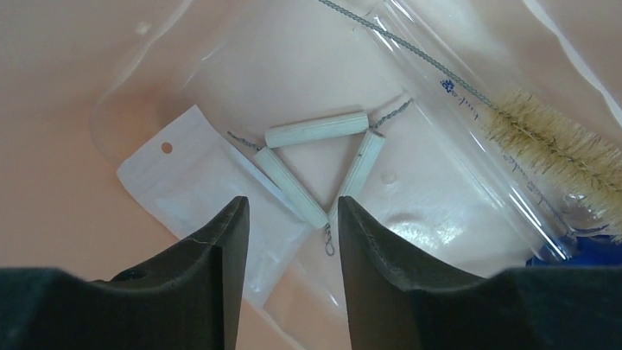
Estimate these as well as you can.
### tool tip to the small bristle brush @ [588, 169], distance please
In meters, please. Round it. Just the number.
0.13

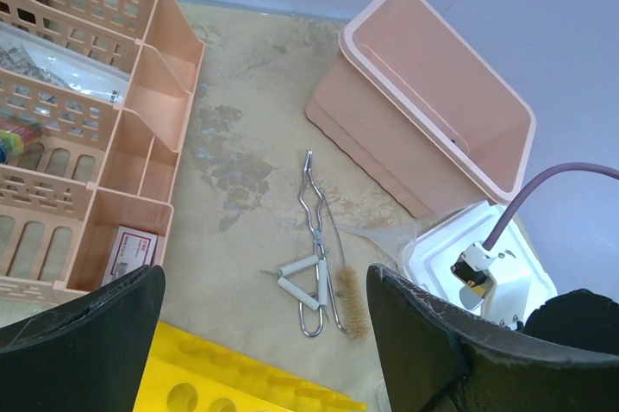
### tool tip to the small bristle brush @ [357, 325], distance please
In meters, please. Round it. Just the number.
0.34

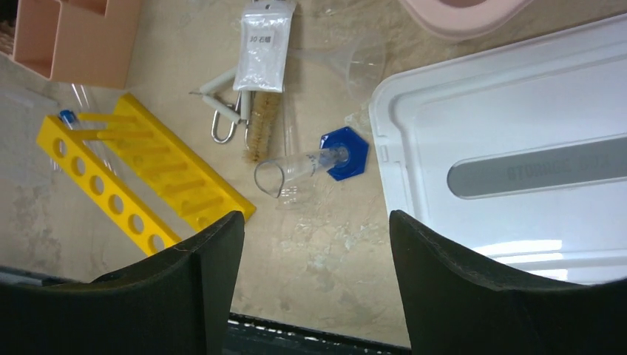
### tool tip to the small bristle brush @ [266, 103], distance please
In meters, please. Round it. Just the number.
0.23

